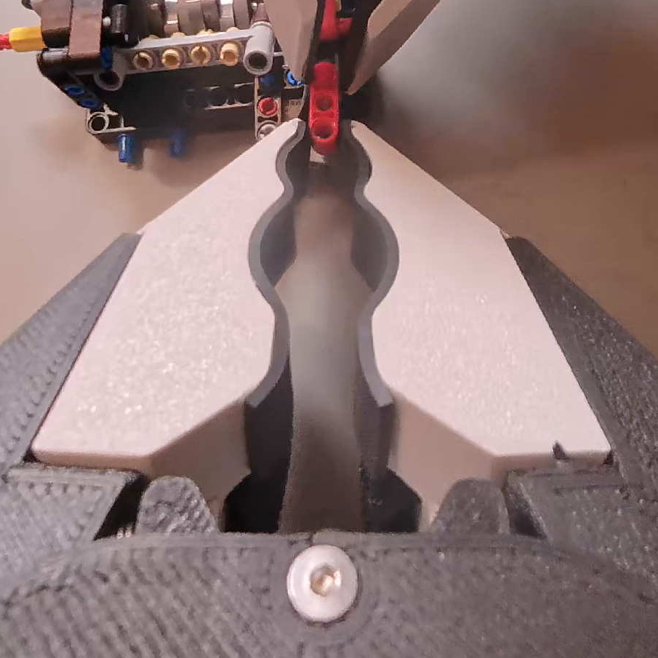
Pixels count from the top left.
Say the depth of pixel (645, 159). No need to be exact. Tell me briefly. I'd estimate 163 mm.
I need to know: is pixel (518, 3) nearer the camera than pixel (219, 602) is? Yes or no? no
By how much does the camera's distance to pixel (278, 523) exceed its distance to pixel (75, 605)? No need to be exact. Tell me briefly. The gap is 106 mm.
How far is pixel (645, 159) from pixel (219, 602)? No need to be exact. Tell me briefly. Around 163 mm, point to point.
distance camera pixel (52, 249)
No need to be exact. Tell me briefly. Close to 175 mm.
Pixel (650, 328) is how far from the camera? No need to be exact. Tell me briefly. I'd say 159 mm.
How far is pixel (52, 249) away from pixel (278, 523)? No need to be exact. Tell me briefly. Looks like 100 mm.
